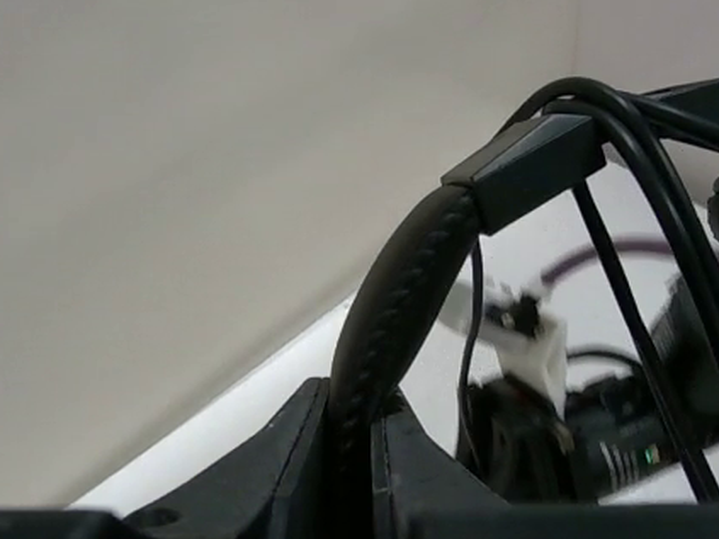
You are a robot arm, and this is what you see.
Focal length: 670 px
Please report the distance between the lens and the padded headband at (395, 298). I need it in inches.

4.5 inches

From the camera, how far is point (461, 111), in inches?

32.3 inches

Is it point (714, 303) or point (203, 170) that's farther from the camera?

Point (203, 170)

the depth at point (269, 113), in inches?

25.1 inches

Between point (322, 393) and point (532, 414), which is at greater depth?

Point (532, 414)

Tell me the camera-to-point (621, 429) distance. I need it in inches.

13.0 inches

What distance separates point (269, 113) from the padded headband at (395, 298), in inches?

21.7 inches

